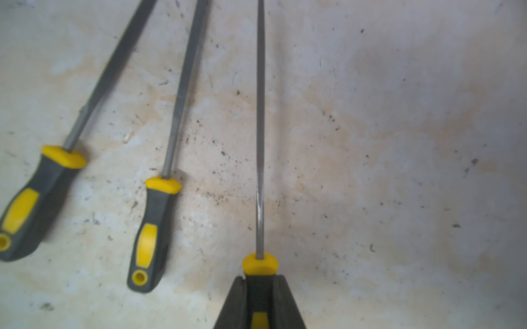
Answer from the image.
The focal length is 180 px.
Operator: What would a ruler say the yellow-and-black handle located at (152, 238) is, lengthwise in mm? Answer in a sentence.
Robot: Based on the photo, the length of the yellow-and-black handle located at (152, 238) is estimated at 57 millimeters.
